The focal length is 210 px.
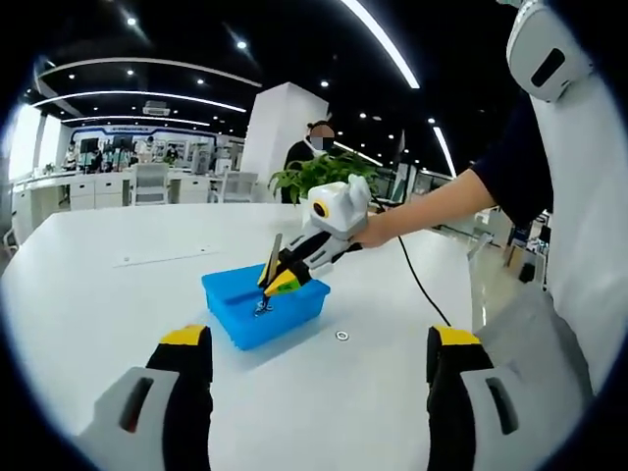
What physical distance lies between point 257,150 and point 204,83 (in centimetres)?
223.9

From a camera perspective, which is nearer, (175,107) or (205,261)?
(205,261)

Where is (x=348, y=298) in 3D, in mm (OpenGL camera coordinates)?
(61, -124, -395)

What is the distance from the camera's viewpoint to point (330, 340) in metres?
0.270

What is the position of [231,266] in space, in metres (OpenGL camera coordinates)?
(-0.190, -0.066, -0.422)

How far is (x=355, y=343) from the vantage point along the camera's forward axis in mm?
271

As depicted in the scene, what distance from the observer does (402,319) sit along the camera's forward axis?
34.7 centimetres

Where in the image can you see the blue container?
(236,311)

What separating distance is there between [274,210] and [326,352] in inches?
36.95

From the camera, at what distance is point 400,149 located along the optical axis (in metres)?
1.810

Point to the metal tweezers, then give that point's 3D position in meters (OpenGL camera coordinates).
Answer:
[274,258], at (-0.061, -0.031, -0.281)

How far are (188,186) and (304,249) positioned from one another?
8.345 feet

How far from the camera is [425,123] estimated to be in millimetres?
3482

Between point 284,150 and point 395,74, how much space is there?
7.427ft

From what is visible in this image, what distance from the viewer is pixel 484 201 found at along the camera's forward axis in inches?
9.67

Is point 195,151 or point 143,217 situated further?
point 195,151

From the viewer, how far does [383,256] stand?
68.8cm

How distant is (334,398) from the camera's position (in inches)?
6.85

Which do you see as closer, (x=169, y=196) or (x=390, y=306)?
(x=390, y=306)
